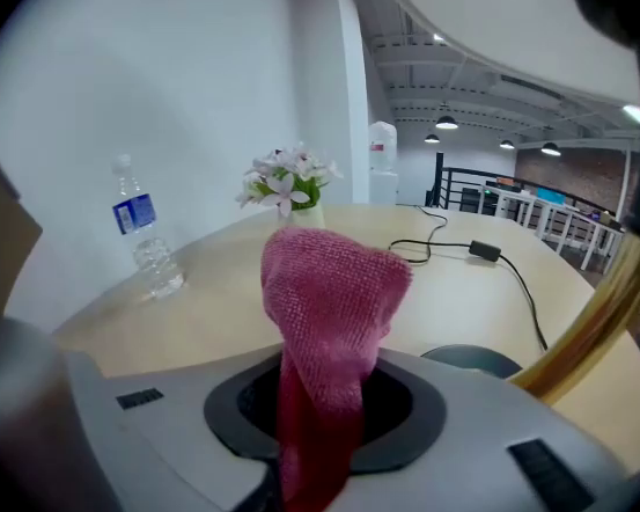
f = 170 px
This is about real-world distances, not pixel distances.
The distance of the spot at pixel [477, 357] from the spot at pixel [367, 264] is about 137 millimeters.
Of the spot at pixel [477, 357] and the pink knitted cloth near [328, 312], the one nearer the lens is the pink knitted cloth near [328, 312].
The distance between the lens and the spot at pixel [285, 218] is 338 millimeters.
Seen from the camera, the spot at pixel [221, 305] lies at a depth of 224 millimeters.
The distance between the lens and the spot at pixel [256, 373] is 63 millimeters.
